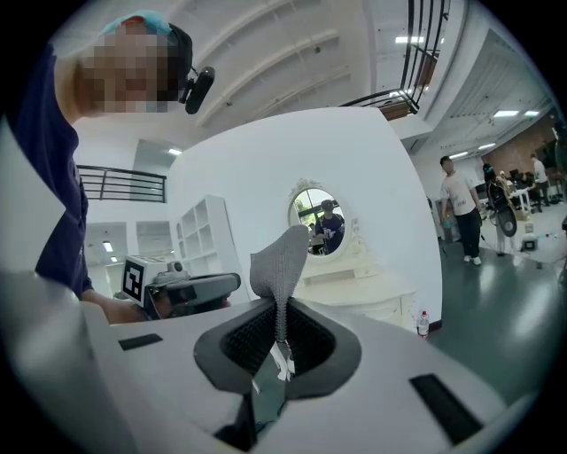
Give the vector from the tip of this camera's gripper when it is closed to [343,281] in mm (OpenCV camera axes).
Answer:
(426, 330, 764)

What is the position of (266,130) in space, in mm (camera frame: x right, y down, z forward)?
(-202, -1065, 1261)

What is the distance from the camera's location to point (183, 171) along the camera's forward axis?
201.8cm

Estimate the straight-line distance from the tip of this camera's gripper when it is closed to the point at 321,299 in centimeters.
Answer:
100.5

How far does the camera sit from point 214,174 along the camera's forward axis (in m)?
1.593

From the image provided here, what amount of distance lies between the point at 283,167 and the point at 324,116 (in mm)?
635

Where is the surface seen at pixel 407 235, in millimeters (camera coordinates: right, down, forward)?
(889, 53, 766)

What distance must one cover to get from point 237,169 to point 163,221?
2.248m

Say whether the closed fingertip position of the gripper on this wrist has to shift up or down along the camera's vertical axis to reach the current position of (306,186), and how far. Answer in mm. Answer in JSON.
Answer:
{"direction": "up", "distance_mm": 392}

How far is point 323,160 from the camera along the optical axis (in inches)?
39.93

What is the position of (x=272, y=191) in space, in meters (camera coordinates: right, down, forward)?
(-0.115, -0.339, 1.220)

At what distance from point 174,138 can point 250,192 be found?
474.5 cm

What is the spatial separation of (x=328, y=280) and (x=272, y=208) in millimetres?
776

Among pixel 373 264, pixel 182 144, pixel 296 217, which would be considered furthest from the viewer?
pixel 182 144

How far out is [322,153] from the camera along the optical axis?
40.14 inches

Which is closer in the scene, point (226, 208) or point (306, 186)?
point (306, 186)

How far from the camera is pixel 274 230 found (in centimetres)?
121.6

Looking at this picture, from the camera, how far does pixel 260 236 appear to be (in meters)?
1.289

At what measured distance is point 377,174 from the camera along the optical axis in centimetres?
84.6

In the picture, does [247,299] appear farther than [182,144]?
No

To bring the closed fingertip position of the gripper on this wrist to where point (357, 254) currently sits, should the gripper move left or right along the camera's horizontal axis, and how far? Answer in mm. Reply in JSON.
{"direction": "right", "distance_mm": 547}

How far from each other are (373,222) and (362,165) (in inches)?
17.52

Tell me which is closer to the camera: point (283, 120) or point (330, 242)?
point (330, 242)

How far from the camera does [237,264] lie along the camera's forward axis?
1.414m

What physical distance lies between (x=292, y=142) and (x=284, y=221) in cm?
75.6

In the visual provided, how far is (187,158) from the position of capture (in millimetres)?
1990

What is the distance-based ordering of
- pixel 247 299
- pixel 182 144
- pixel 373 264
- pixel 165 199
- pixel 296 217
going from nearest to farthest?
pixel 373 264
pixel 296 217
pixel 247 299
pixel 165 199
pixel 182 144
